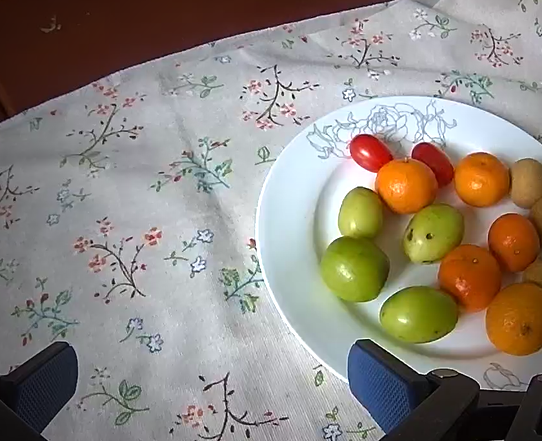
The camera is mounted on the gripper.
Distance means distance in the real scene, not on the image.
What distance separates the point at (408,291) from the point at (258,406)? It comes to 0.086 m.
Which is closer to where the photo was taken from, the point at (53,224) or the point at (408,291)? Should be the point at (408,291).
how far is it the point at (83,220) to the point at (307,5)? Somewhere around 0.240 m.
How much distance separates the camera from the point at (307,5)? Roughly 0.360 m from the viewpoint.
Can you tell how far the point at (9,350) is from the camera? It's 0.231 m away.
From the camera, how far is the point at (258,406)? Close to 0.212 m.
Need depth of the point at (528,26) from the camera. The point at (528,26) sits about 0.352 m away.
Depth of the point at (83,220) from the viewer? About 0.282 m from the camera.
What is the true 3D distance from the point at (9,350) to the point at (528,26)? Somewhere around 0.458 m.
